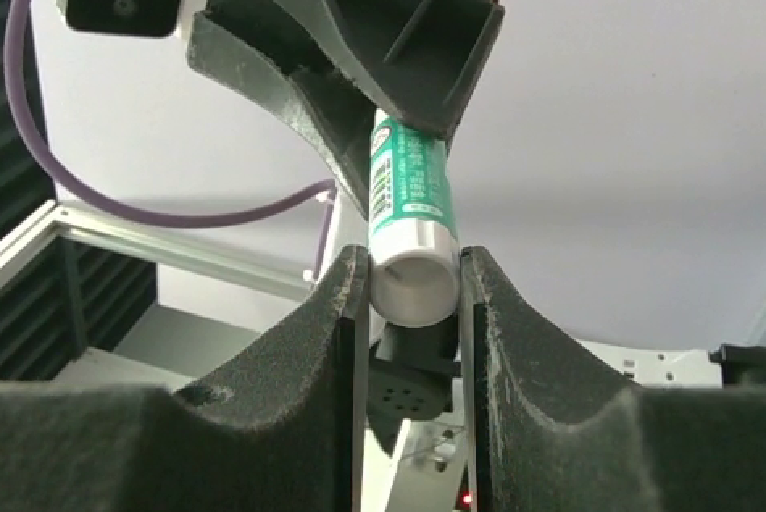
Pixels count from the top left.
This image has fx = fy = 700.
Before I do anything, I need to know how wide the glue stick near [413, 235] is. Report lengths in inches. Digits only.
0.7
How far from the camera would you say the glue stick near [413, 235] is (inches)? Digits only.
5.5
